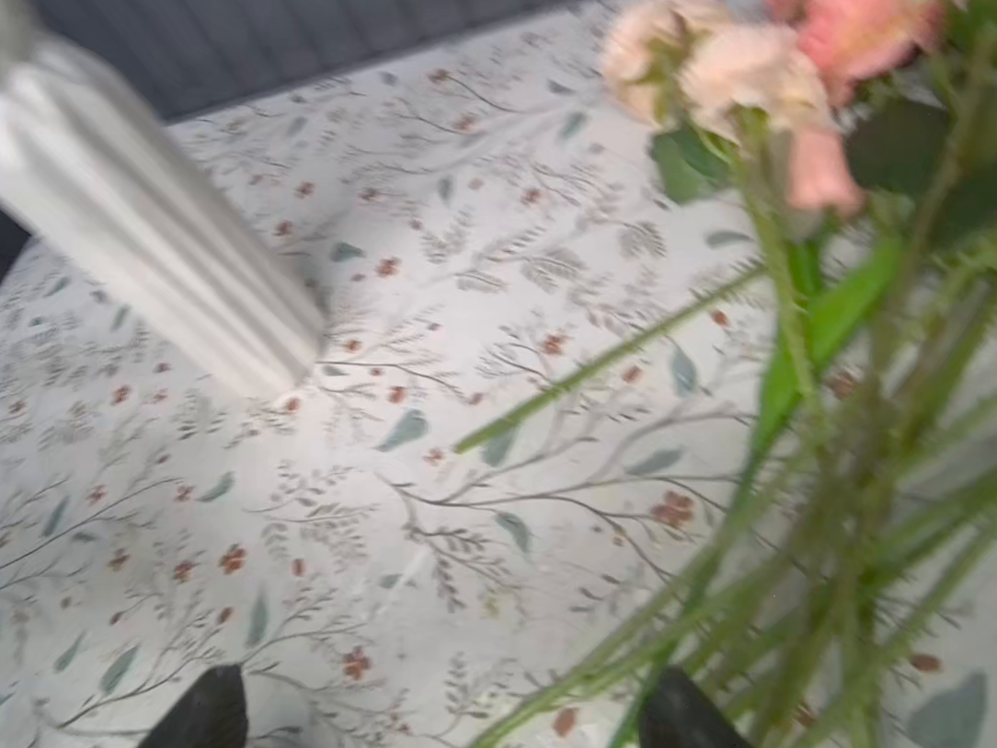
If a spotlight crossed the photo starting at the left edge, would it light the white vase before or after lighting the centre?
before
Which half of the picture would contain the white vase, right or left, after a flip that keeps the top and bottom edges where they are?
right
